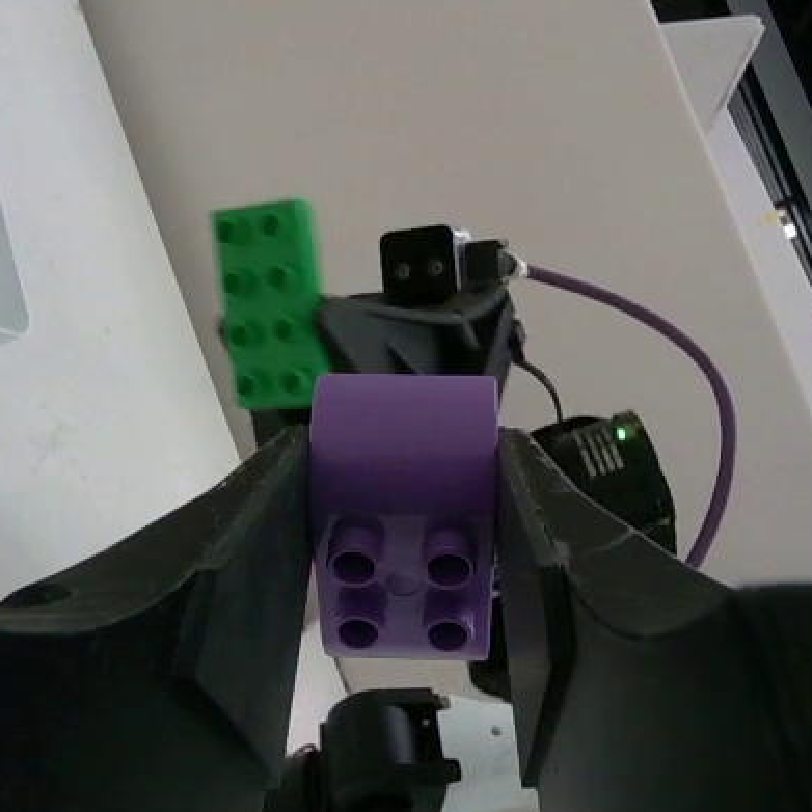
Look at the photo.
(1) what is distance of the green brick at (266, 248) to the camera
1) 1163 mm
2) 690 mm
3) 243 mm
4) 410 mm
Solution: 3
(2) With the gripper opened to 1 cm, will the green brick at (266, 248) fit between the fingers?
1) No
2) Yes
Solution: 1
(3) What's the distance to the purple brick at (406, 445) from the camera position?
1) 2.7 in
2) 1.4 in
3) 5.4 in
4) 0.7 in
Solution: 3
